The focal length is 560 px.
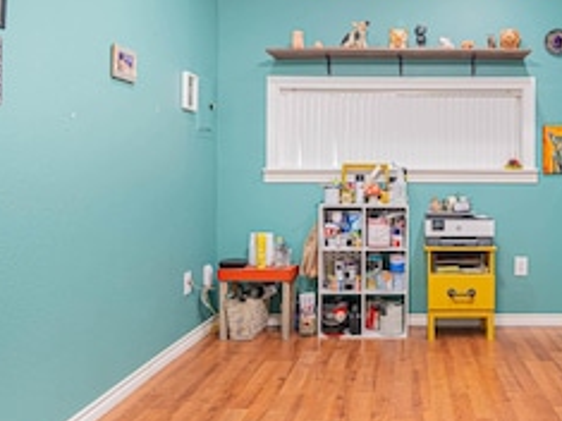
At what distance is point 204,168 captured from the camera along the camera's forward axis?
3.96 m

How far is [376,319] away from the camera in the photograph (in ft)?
12.1

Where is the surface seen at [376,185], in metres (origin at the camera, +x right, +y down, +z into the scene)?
(0.67, -0.18, 3.72)

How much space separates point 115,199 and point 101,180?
14 centimetres

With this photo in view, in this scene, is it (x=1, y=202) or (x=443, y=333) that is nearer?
(x=1, y=202)

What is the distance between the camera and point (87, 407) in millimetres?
2677

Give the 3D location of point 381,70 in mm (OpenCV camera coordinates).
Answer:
(733, -997, 3867)

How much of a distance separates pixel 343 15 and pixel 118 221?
6.83ft

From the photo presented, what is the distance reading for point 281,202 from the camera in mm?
4103

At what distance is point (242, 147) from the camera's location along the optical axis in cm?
415

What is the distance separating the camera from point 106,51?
272 cm

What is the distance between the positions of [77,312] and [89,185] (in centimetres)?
51

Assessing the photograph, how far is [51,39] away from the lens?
7.73ft

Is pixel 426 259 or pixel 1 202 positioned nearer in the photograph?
pixel 1 202

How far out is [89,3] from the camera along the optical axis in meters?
2.59

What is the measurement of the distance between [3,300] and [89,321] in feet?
1.73

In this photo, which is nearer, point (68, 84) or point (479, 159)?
point (68, 84)

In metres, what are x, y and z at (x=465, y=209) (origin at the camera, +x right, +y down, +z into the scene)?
(1.26, -0.01, 3.62)

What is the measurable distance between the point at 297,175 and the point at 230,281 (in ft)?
2.70

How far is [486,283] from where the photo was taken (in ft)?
11.3

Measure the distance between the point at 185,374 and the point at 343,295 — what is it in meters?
1.05
